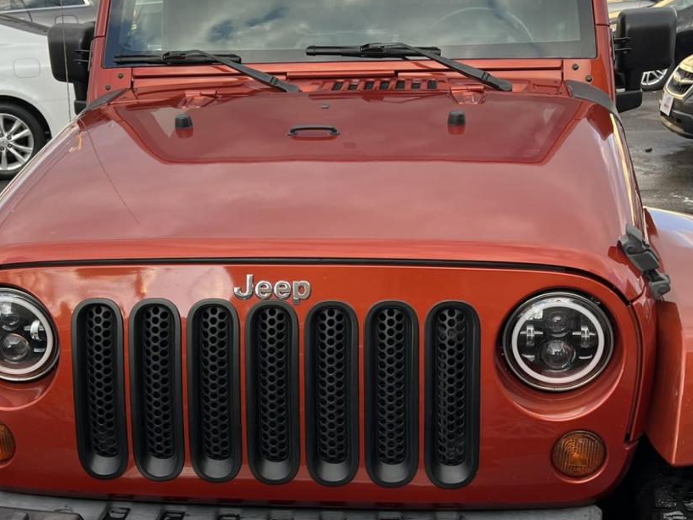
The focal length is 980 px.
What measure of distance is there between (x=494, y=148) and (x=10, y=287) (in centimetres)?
118

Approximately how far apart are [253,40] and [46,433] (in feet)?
5.60

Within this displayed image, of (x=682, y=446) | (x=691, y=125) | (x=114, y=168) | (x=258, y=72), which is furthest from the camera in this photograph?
(x=691, y=125)

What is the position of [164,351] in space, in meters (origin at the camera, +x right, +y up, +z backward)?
(-0.37, -0.18, -1.96)

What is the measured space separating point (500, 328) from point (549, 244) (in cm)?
20

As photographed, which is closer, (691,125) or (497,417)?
(497,417)

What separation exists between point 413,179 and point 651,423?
0.73 meters

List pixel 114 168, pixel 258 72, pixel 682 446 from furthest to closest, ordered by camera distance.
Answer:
pixel 258 72, pixel 114 168, pixel 682 446

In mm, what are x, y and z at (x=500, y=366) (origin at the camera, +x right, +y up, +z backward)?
(306, -211, -1952)

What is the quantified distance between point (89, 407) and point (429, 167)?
929 mm

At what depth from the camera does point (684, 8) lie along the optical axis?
1239 cm

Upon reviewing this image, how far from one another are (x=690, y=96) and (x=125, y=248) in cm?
731

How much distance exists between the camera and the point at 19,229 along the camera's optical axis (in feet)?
6.93

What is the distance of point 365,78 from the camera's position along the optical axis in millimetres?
3160

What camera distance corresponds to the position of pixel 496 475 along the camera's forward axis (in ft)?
6.52

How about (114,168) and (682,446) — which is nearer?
(682,446)

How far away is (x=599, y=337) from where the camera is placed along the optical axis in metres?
1.93

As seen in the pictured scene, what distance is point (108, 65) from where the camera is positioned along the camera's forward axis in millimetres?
3367

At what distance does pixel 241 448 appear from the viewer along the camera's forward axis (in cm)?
200

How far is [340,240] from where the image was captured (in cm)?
195

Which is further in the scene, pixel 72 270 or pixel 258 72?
pixel 258 72

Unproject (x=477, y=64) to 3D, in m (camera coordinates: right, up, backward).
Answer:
(0.42, 0.63, -3.18)

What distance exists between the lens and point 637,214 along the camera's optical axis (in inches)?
92.4
